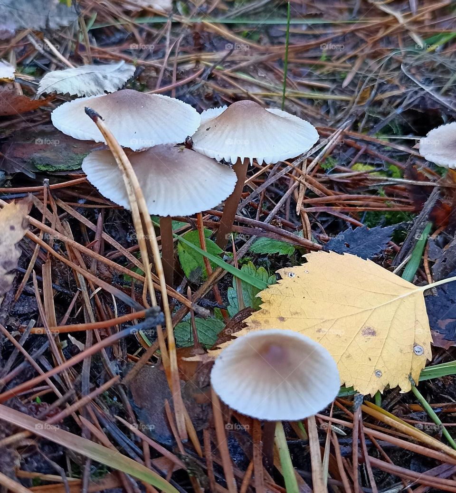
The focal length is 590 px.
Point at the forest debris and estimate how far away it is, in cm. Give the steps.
Pixel: (352, 318)
Endpoints: (273, 284), (430, 355)
Apparent size = √((430 − 273)² + (355 − 284)²) = 172 px
Actual size ≈ 3.8 cm
Distance = focal length × actual size / apparent size = 590 × 3.8 / 172 = 13.0 cm
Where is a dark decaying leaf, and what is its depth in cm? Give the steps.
Pixel: (159, 391)
Endpoints: (134, 405), (204, 394)
Apparent size = √((204 − 134)² + (405 − 394)²) = 71 px
Actual size ≈ 1.5 cm
Distance = focal length × actual size / apparent size = 590 × 1.5 / 71 = 12.5 cm
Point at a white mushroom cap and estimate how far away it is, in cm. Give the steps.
Pixel: (164, 179)
Endpoints: (82, 169), (233, 186)
Apparent size = √((233 − 82)² + (186 − 169)²) = 152 px
Actual size ≈ 3.4 cm
Distance = focal length × actual size / apparent size = 590 × 3.4 / 152 = 13.2 cm
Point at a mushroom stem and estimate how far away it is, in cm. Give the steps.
Pixel: (232, 204)
Endpoints: (220, 246), (245, 157)
Apparent size = √((245 − 220)² + (246 − 157)²) = 92 px
Actual size ≈ 2.4 cm
Distance = focal length × actual size / apparent size = 590 × 2.4 / 92 = 15.4 cm
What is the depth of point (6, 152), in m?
0.16
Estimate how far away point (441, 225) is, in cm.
16.4
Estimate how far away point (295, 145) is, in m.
0.14
